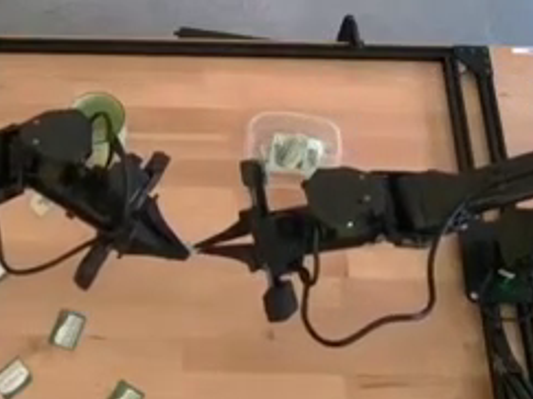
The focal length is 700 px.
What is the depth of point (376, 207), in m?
0.723
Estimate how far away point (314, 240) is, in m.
0.769
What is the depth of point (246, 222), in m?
0.796
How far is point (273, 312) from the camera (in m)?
0.780
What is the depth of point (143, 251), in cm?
80.8
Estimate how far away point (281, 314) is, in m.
0.777
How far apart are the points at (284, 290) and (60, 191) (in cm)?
27.4
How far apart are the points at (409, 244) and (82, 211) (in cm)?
35.7
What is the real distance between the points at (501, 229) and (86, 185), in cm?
55.6
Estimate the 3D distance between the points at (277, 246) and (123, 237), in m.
0.170
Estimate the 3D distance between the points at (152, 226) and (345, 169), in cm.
23.3
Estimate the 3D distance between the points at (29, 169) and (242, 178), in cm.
23.5
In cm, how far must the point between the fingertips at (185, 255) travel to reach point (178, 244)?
1.6
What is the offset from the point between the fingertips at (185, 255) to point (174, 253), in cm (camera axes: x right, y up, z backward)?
-1.3, 0.4, 1.0
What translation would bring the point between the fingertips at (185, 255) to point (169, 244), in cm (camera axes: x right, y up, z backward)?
-1.8, 1.4, 0.9
